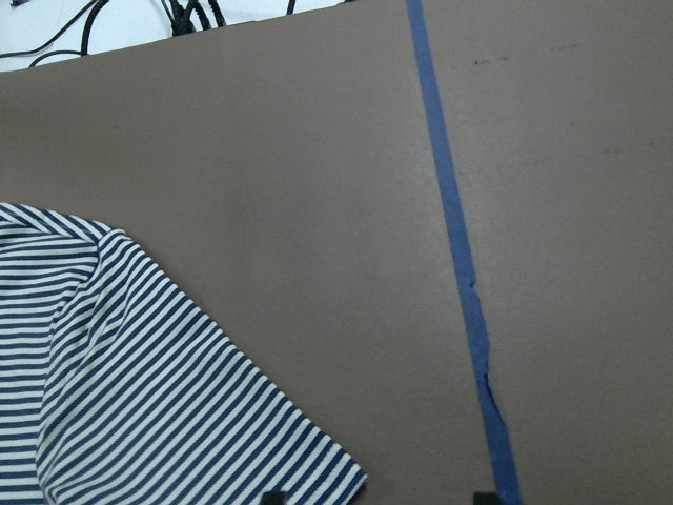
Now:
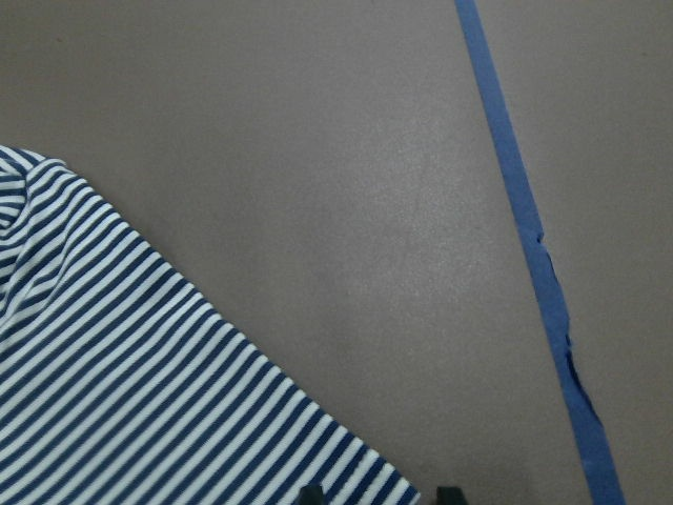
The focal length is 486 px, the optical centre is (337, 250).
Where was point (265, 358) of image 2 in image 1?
[265, 377]
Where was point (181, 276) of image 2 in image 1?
[207, 316]
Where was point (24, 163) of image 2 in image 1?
[96, 233]
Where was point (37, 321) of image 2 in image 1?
[110, 350]
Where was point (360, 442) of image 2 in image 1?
[328, 438]
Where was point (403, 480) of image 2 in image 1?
[356, 465]
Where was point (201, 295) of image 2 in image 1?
[221, 330]
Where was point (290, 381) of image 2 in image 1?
[282, 394]
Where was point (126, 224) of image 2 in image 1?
[168, 279]
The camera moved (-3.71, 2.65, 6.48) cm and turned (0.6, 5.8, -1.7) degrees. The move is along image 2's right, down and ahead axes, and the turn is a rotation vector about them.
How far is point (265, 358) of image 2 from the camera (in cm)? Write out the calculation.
In image 1: (265, 377)
Lens distortion: small
Corrected for the turn = (265, 377) rotated by (-0.6, -5.8, 1.7) degrees = (210, 382)
Disparity in x = 210 - 265 = -55 px
Pixels from centre = 210 - 337 = -127 px
Depth = (focal length * move right - pixels from centre * move ahead) / disparity = (486 * (-3.71) - (-127) * 6.48) / (-55) = (-1803.06 - (-822.96)) / (-55) = -980.1 / (-55) = 17.8 cm
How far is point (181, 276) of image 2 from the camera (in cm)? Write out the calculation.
In image 1: (207, 316)
Lens distortion: small
Corrected for the turn = (207, 316) rotated by (-0.6, -5.8, 1.7) degrees = (150, 319)
Disparity in y = 319 - 276 = 43 px
Pixels from centre = 319 - 250 = 69 px
Depth = (focal length * move down - pixels from centre * move ahead) / disparity = (486 * 2.65 - 69 * 6.48) / 43 = (1287.9 - 447.12) / 43 = 840.78 / 43 = 19.6 cm
